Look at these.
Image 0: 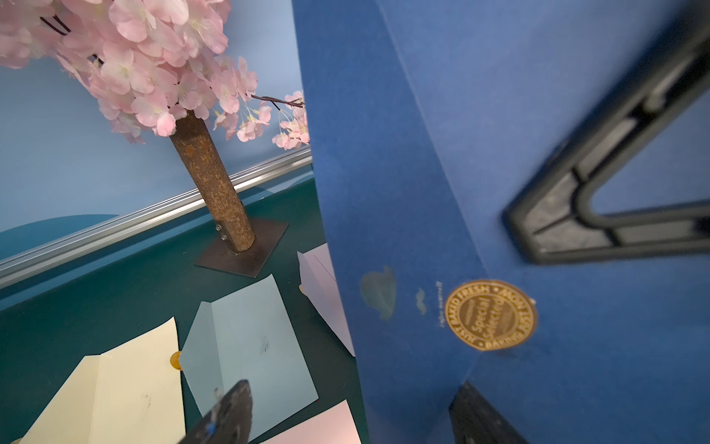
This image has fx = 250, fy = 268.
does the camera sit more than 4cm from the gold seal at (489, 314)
Yes.
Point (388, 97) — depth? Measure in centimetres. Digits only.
6
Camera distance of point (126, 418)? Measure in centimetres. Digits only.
32
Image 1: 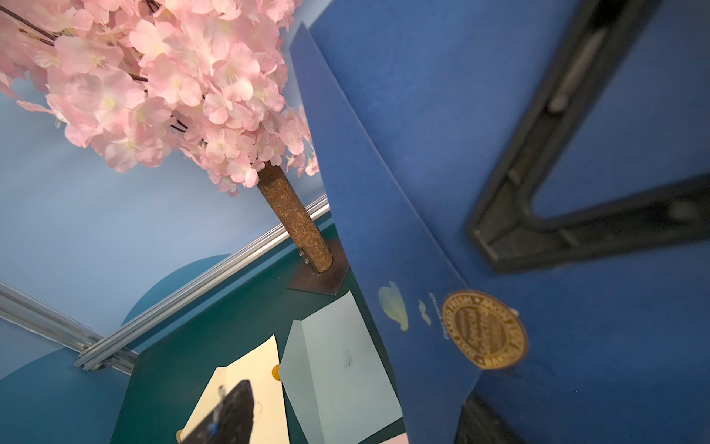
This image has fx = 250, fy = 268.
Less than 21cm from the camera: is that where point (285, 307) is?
No.
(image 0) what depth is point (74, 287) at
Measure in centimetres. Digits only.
46
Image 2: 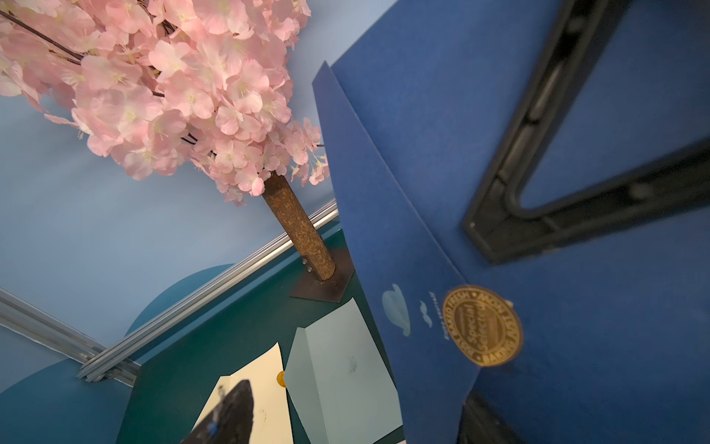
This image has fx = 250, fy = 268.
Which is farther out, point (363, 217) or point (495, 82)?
point (363, 217)
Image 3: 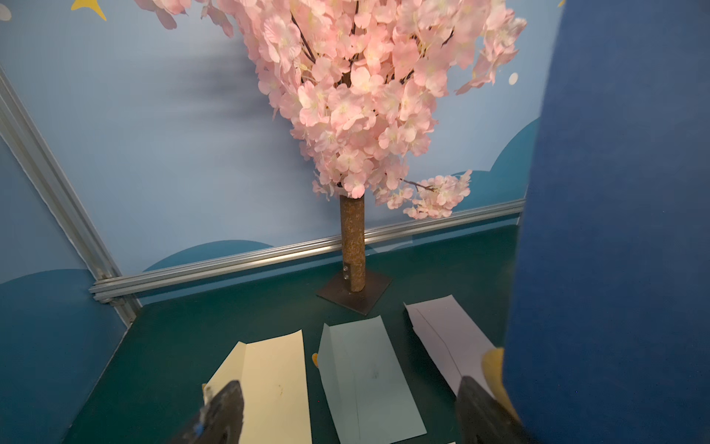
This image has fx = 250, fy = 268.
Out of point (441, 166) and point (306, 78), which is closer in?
point (306, 78)
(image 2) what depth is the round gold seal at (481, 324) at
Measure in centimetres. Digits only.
7
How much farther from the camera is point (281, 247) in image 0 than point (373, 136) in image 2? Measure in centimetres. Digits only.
39
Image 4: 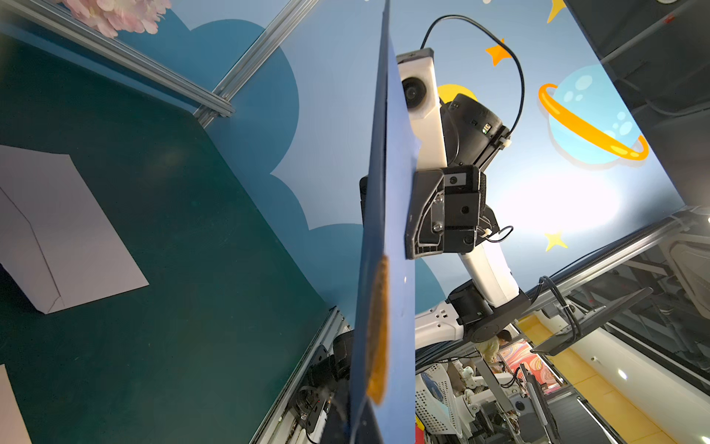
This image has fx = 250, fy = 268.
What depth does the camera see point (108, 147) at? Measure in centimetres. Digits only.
42
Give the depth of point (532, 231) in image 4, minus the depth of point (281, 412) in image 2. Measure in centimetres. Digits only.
30
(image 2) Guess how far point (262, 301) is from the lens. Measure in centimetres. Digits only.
57
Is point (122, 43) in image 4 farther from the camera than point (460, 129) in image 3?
No.
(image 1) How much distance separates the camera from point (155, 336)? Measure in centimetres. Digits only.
60
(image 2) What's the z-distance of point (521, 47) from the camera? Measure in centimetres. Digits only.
6
